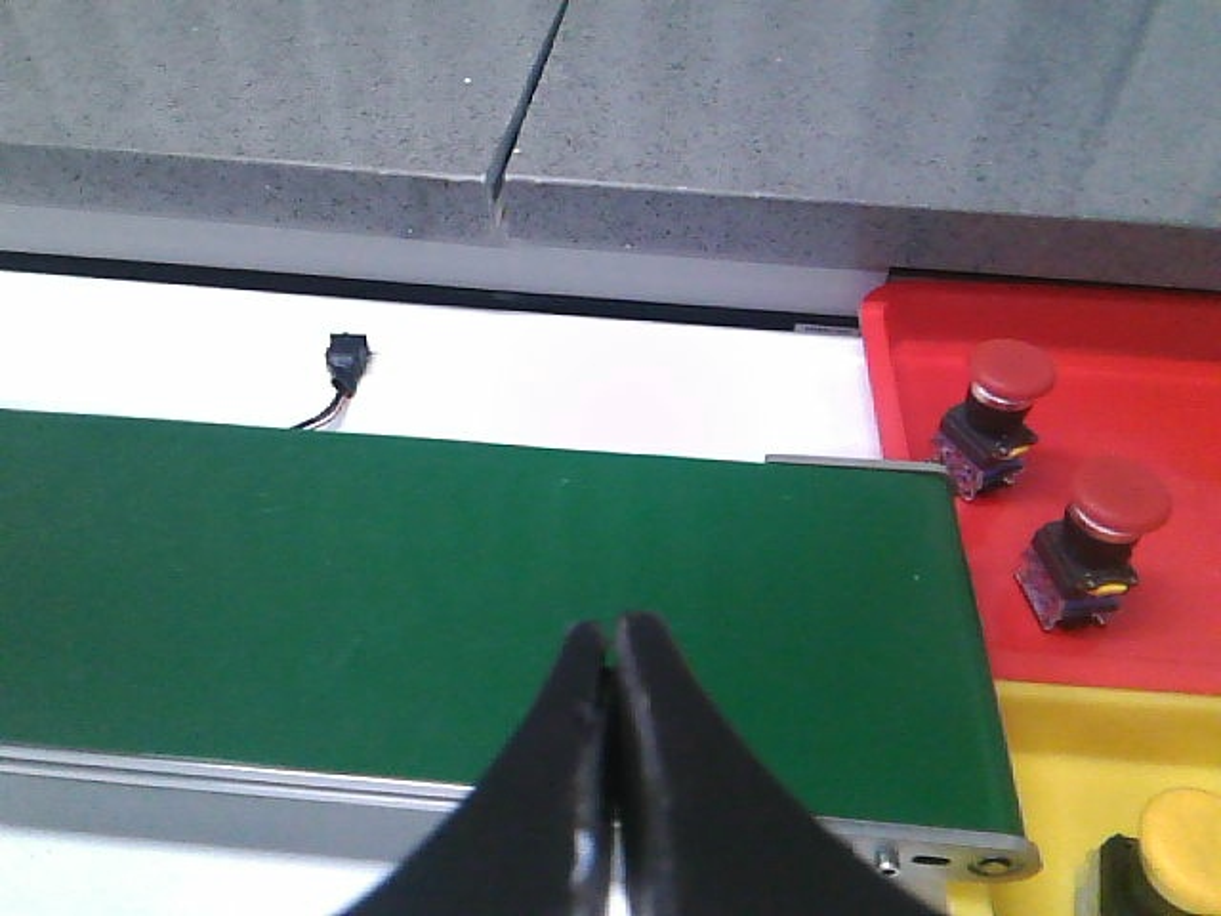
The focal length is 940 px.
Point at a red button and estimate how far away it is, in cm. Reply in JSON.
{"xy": [1012, 371], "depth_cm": 42.5}
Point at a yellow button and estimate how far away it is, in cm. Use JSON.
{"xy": [1179, 821], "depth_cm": 28.7}
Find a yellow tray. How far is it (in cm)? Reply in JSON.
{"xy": [1096, 752], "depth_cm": 37.6}
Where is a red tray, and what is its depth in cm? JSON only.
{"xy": [1138, 353], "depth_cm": 53.9}
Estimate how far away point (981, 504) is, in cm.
47.1
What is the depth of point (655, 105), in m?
0.558
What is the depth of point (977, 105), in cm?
56.2
